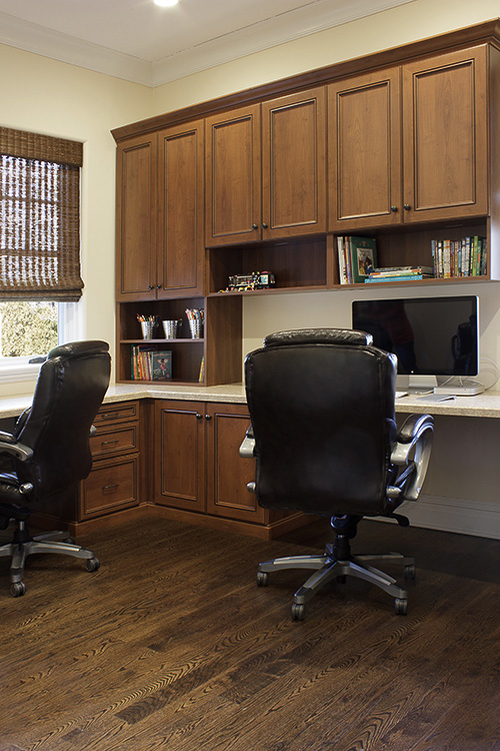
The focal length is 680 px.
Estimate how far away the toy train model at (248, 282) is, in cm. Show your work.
Endpoints: (228, 284), (275, 279)
Real span: about 28.8 cm
Span in the image = sqrt((275 - 228)^2 + (284 - 279)^2) = 47 px
Depth = focal length * real span / span in the image = 680 * 28.8 / 47 = 416.7 cm
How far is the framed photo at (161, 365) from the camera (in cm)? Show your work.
Endpoints: (161, 350), (161, 380)
Real span: about 20.3 cm
Span in the image = 380 - 350 = 30 px
Depth = focal length * real span / span in the image = 680 * 20.3 / 30 = 460.1 cm
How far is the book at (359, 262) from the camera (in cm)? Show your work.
Endpoints: (355, 236), (361, 283)
Real span: about 25.5 cm
Span in the image = sqrt((361 - 355)^2 + (283 - 236)^2) = 47 px
Depth = focal length * real span / span in the image = 680 * 25.5 / 47 = 368.9 cm
